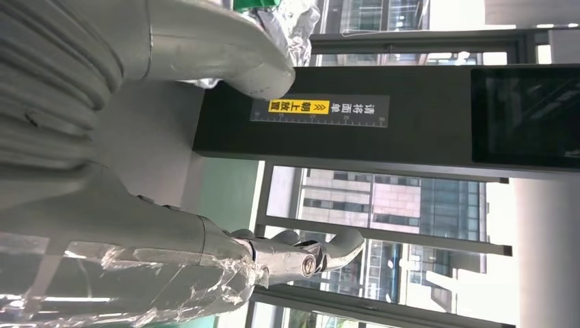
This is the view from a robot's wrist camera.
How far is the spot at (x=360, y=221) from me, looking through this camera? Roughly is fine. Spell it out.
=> Two thousand seven hundred forty-four millimetres.
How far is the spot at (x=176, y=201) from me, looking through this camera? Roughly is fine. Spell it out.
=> Four hundred fifty-eight millimetres.
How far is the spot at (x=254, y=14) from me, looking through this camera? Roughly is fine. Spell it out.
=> Six hundred forty-three millimetres.
